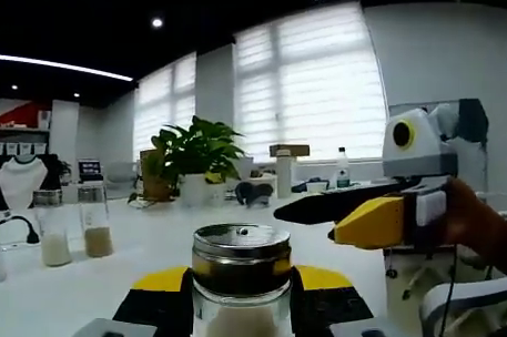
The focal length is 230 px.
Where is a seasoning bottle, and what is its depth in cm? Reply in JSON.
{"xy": [50, 211], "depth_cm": 26.6}
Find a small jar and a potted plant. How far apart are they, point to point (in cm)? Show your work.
Small jar: at (92, 195), depth ≈ 33.8 cm
Potted plant: at (200, 150), depth ≈ 89.0 cm
Difference in the image plane ≈ 14.5 cm
Depth difference = 89.0 - 33.8 = 55.2 cm
Straight-line distance = √(difference in the image plane² + depth difference²) = √(14.5² + 55.2²) = 57.1 cm
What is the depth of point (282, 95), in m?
2.510
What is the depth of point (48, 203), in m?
0.264
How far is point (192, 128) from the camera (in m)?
0.960
